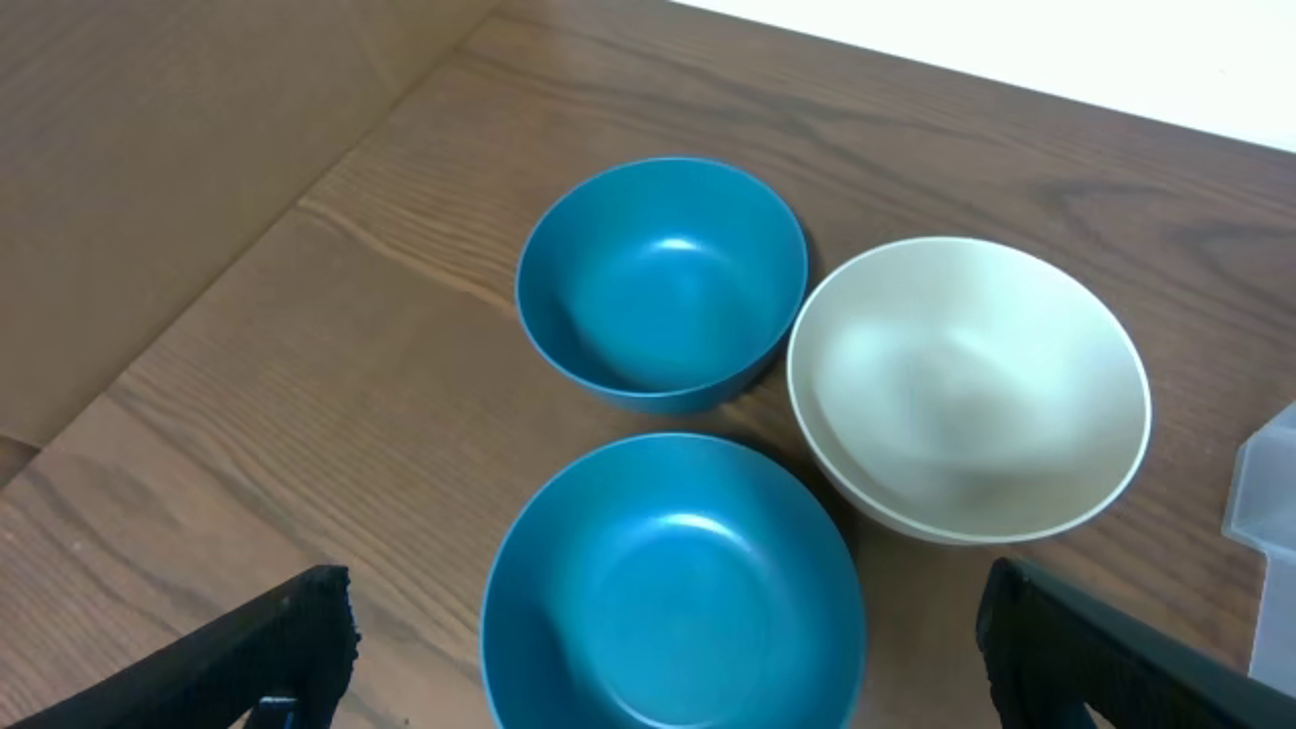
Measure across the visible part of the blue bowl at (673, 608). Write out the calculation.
True span ≈ 16.8 cm
Edge pixels: (489, 581), (855, 581)
Span in pixels = 855 - 489 = 366 px
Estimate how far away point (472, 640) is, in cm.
35.0
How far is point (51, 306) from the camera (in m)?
0.421
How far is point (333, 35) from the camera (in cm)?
51.2
